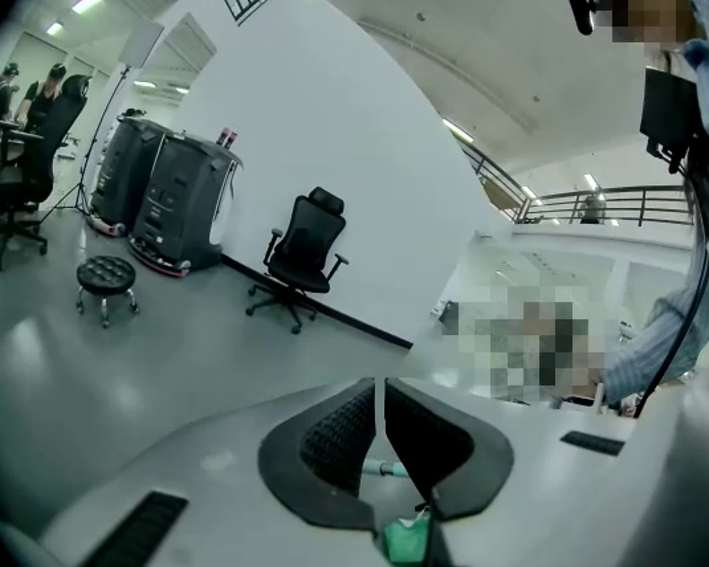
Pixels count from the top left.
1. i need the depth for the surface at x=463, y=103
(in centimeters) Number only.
415.5
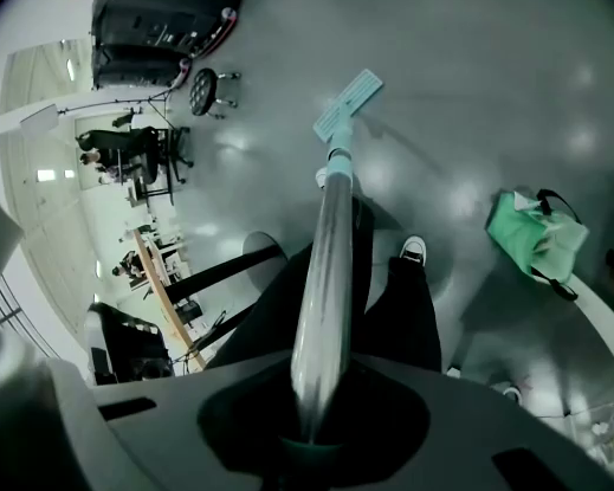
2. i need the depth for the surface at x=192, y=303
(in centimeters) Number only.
499.4
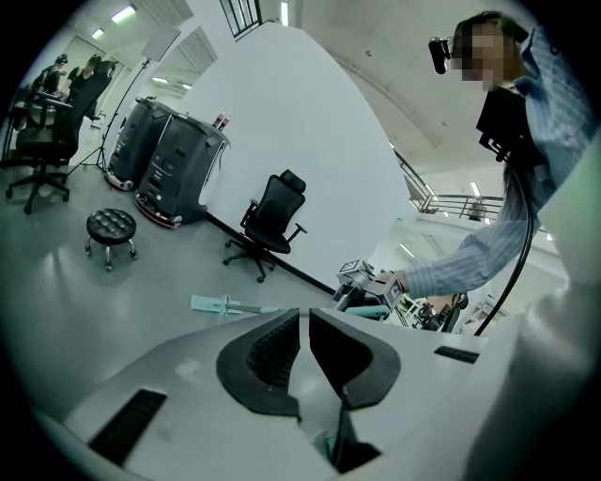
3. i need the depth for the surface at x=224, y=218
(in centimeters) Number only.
175.4
